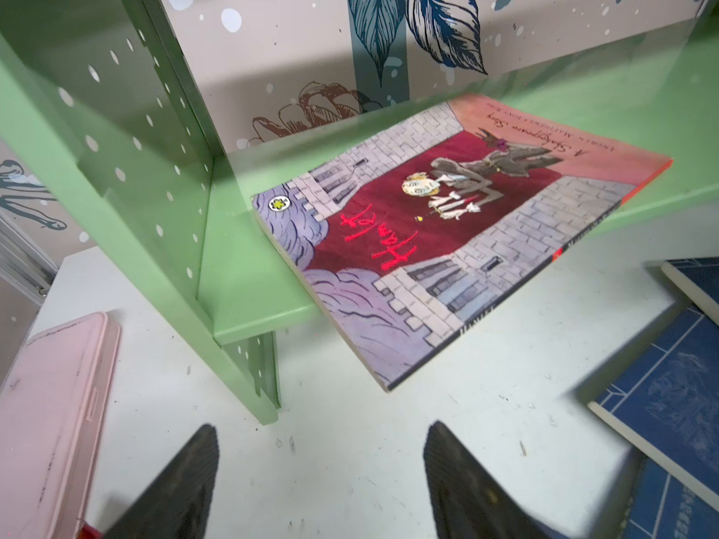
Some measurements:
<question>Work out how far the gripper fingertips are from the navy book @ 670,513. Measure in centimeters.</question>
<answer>approximately 20.8cm</answer>
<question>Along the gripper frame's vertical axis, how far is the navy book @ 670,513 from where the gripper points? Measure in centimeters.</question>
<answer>9.4cm down</answer>
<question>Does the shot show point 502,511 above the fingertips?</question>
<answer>no</answer>
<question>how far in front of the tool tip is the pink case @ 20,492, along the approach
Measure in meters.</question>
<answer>approximately 0.061m</answer>
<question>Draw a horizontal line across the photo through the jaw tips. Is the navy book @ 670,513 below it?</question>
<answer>yes</answer>
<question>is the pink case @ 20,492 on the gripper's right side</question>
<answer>no</answer>
